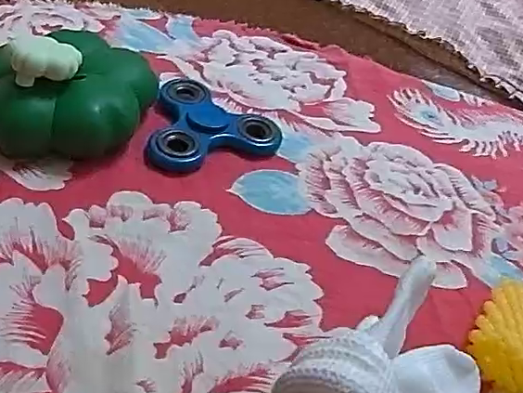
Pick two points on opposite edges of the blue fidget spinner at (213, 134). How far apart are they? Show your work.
Real size ≈ 5.6 cm
Edge pixels: (171, 124), (278, 150)
Apparent size = √((278 − 171)² + (150 − 124)²) = 110 px
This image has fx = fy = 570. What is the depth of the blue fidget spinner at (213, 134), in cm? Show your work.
Depth = focal length × real size ÷ apparent size = 570 × 5.6 ÷ 110 = 29.0 cm
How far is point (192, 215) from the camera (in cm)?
24.3
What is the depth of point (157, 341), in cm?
19.7
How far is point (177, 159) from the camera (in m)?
0.253
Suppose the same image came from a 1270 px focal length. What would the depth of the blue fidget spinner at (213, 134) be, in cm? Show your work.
Depth = focal length × real size ÷ apparent size = 1270 × 5.6 ÷ 110 = 64.7 cm
